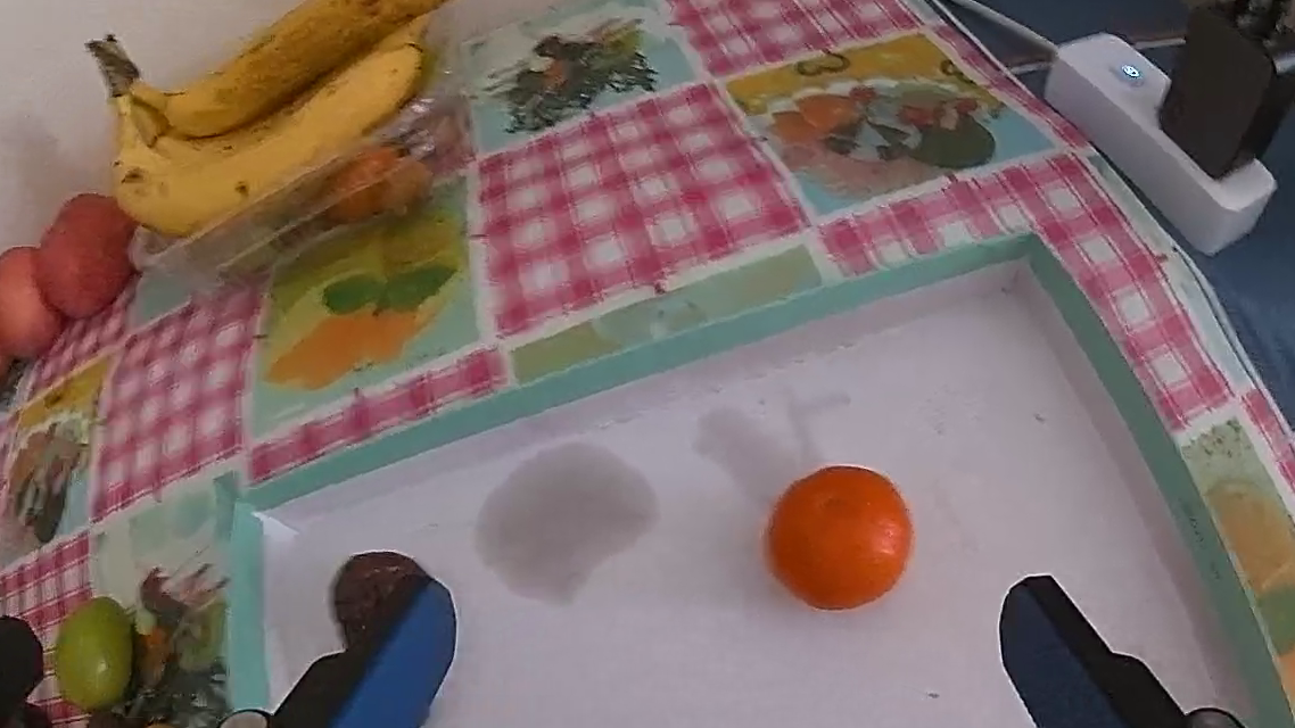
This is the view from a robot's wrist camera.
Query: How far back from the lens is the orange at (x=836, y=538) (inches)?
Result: Close to 6.8 inches.
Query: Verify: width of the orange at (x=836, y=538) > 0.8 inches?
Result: Yes.
